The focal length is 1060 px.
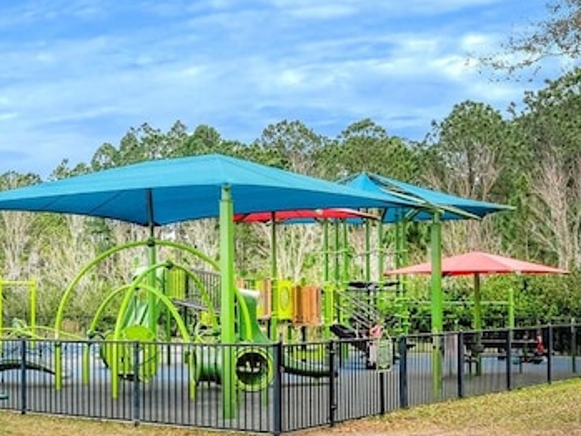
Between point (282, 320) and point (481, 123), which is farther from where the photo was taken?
point (481, 123)

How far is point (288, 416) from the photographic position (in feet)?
44.5

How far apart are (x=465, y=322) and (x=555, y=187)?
633 inches

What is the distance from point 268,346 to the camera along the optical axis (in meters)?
13.0

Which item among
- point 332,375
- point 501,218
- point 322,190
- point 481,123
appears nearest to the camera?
point 332,375

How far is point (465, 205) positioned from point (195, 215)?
7.06 m

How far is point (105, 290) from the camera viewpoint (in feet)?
124

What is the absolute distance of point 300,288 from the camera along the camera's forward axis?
22209 millimetres

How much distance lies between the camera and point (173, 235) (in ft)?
145

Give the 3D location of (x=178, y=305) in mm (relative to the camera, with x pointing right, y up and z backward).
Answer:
(-2323, -1823, -21965)

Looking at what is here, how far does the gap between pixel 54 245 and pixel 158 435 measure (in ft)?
110

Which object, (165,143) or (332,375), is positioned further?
(165,143)

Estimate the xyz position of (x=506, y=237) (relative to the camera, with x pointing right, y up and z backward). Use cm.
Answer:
(951, -84, -4784)

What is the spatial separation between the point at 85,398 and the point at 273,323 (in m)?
6.26

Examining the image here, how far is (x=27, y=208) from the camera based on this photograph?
17976 mm

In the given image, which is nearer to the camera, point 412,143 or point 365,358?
point 365,358

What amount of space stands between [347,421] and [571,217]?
34539mm

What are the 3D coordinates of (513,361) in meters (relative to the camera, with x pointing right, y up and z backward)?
(4.69, -3.05, -22.94)

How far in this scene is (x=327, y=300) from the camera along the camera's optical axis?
23551mm

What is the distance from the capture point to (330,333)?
24.3 meters

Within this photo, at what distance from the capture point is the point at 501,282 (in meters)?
31.8

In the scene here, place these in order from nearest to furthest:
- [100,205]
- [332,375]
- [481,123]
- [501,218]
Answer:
[332,375]
[100,205]
[501,218]
[481,123]

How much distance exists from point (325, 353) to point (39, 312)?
21704 millimetres
